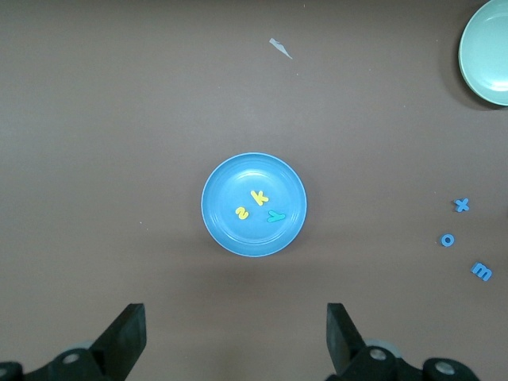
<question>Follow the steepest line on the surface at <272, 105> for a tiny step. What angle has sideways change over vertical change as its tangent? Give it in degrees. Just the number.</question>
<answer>90</answer>
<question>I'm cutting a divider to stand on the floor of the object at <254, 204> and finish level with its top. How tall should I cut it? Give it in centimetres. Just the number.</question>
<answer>2</answer>
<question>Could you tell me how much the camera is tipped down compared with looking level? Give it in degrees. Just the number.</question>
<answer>86</answer>
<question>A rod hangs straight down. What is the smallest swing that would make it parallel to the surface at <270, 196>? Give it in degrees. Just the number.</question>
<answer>89</answer>
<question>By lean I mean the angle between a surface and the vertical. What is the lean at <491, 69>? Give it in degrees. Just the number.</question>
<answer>89</answer>
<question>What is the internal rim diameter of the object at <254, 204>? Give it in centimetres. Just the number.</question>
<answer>18</answer>
